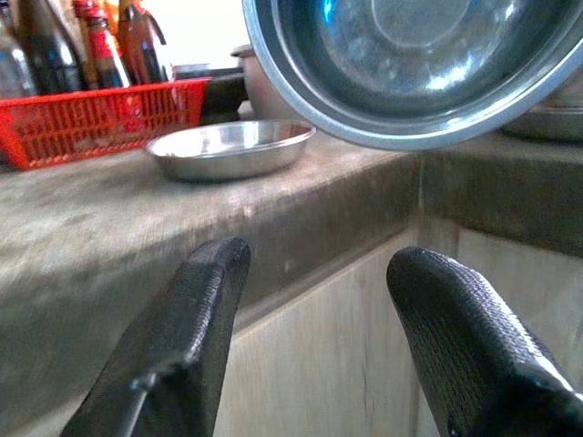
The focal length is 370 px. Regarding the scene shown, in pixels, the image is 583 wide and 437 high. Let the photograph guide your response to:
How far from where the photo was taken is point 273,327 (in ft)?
1.042

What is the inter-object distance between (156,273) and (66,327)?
0.054 meters

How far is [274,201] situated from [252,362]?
0.454 feet

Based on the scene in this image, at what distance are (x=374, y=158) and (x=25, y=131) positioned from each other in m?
0.420

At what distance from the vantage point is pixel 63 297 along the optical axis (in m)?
0.198

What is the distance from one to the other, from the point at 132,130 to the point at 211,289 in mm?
544

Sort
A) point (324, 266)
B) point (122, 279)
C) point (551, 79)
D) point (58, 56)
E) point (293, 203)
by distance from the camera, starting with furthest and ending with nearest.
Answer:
point (58, 56) > point (324, 266) > point (293, 203) > point (122, 279) > point (551, 79)

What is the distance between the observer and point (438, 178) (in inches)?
15.75

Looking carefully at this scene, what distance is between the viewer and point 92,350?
214mm

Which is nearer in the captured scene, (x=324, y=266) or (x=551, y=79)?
(x=551, y=79)

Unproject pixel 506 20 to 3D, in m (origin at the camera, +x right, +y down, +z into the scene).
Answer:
(0.115, -0.106, 0.200)

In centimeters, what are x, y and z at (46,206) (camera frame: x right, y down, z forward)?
(-21.1, -0.9, 31.7)

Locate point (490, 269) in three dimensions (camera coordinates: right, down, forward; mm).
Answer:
(223, 59, 419)

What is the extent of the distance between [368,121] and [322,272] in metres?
0.167

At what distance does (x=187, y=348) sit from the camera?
57 millimetres

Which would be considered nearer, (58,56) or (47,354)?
(47,354)

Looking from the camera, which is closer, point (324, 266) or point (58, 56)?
point (324, 266)

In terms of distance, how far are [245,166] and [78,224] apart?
0.139 m

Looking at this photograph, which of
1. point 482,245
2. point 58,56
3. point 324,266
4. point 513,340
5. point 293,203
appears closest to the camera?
point 513,340

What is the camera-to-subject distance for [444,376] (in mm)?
72

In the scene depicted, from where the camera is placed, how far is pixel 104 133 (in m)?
0.519

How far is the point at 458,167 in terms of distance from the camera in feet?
1.243

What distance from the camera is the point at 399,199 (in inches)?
15.75
